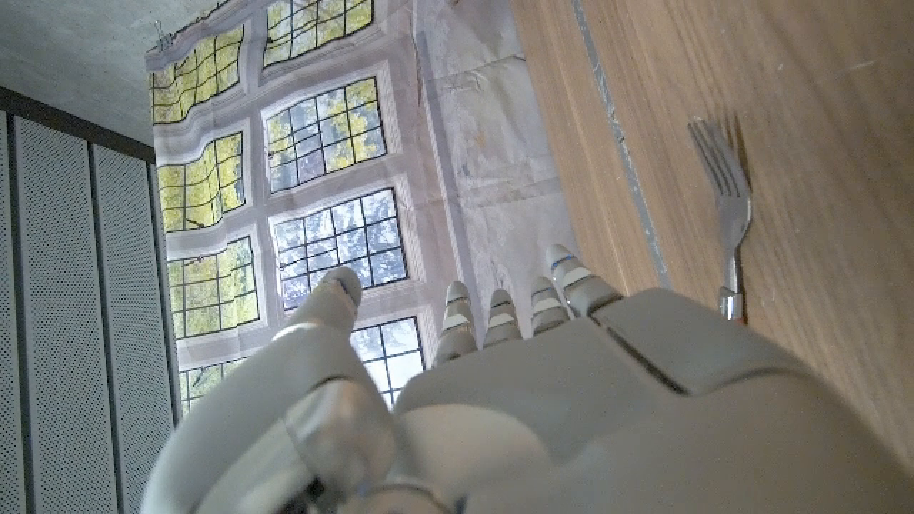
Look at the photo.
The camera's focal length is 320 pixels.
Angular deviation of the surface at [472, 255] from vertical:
3°
